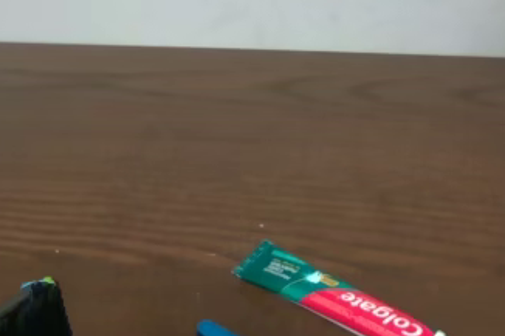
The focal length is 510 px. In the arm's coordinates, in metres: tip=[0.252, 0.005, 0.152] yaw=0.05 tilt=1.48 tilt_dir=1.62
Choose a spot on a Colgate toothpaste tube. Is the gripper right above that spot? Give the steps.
Colgate toothpaste tube: at (360, 310)
Where the gripper would land: below the image
Error right in the image ≈ 0.043 m
Error up in the image ≈ 0.119 m
Image right, in the arm's axes = (cos(yaw), sin(yaw)) = (cos(0.05), sin(0.05)) = (0.999, 0.050)
Image up, in the arm's axes = (-sin(yaw), cos(yaw)) = (-0.050, 0.999)
Move = error right × image right + error up × image up = 0.043 × (0.999, 0.050) + 0.119 × (-0.050, 0.999) = (0.037, 0.121) m
Goal = tip + move = (0.252, 0.005) + (0.037, 0.121) = (0.289, 0.126) m
Length of the move = √(0.037² + 0.121²) = 0.127 m
Lined up (within 0.02 m)? 0.127 ≥ 0.02, so no
